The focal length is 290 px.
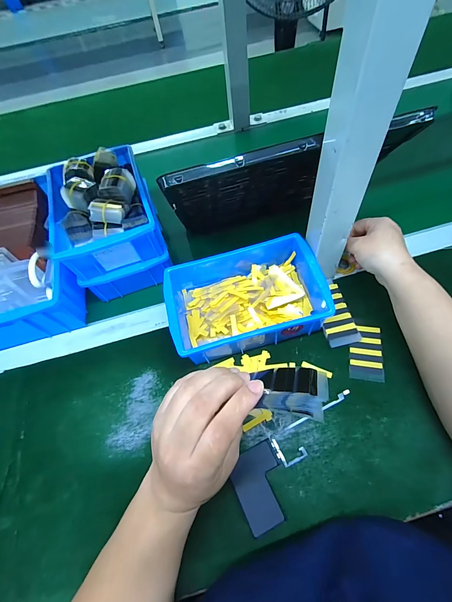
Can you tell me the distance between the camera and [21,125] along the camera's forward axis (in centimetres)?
79.7

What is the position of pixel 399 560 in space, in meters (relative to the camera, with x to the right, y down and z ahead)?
(0.131, 0.195, 0.200)

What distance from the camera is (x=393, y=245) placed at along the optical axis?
1.081ft

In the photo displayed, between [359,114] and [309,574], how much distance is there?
363 millimetres

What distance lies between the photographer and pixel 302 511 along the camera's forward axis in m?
0.290

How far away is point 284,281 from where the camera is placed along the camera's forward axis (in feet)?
1.315

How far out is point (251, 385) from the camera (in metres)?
0.199

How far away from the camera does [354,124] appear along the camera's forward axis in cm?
23.3

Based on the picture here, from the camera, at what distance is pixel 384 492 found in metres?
0.289

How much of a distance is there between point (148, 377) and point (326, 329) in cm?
25.3

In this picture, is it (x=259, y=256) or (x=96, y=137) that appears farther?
(x=96, y=137)

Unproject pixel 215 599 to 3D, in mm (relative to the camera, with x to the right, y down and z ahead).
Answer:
(-8, 237, 218)

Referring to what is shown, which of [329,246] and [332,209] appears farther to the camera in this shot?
[329,246]

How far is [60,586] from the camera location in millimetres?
285

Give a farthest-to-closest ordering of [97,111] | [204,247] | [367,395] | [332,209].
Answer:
[97,111] > [204,247] > [367,395] > [332,209]

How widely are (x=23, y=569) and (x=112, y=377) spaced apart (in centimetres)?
20.7

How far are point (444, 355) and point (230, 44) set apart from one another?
0.638m

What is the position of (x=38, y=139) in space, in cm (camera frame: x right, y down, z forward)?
(-47.7, -41.2, 77.5)

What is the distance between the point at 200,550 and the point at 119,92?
0.922m

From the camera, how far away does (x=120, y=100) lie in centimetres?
74.5

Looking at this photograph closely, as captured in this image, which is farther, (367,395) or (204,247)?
(204,247)

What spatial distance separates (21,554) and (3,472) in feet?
0.299

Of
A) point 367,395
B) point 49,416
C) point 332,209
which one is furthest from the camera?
point 49,416
